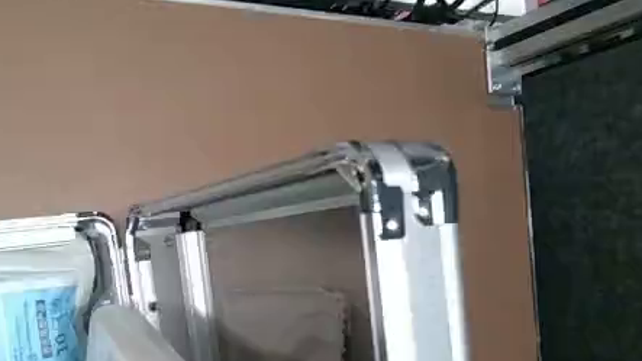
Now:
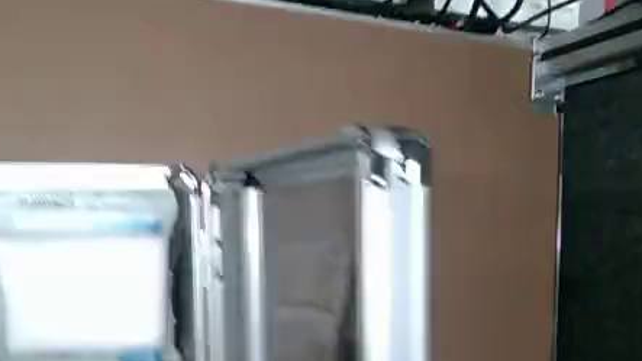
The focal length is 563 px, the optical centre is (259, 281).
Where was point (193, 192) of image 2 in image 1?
[112, 243]
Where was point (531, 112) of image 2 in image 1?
[489, 107]
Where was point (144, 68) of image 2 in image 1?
[40, 87]
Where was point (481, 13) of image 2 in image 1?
[429, 1]
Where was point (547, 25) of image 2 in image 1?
[494, 12]
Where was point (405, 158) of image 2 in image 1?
[420, 182]
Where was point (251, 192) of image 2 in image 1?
[190, 237]
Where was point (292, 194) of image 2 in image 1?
[247, 236]
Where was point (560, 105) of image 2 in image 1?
[517, 97]
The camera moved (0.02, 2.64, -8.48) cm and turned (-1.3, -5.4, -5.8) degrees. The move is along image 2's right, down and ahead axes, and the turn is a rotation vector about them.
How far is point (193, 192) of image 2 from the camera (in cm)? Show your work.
Same point in image 1: (112, 243)
Lens distortion: small
Corrected for the turn = (112, 243) rotated by (1.3, 5.4, 5.8) degrees = (172, 219)
Disparity in y = 219 - 192 = 27 px
Pixels from centre = 219 - 281 = -62 px
Depth = (focal length × move down - pixels from centre × move ahead) / disparity = (563 × 2.64 - (-62) × (-8.48)) / 27 = (1486.32 - 525.76) / 27 = 960.56 / 27 = 35.6 cm
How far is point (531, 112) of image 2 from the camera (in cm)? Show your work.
Same point in image 1: (489, 107)
Lens distortion: small
Corrected for the turn = (489, 107) rotated by (1.3, 5.4, 5.8) degrees = (574, 113)
Disparity in x = 574 - 531 = 43 px
Pixels from centre = 574 - 259 = 315 px
Depth = (focal length × move right - pixels from centre × move ahead) / disparity = (563 × 0.02 - 315 × (-8.48)) / 43 = (11.26 - (-2671.2)) / 43 = 2682.46 / 43 = 62.4 cm
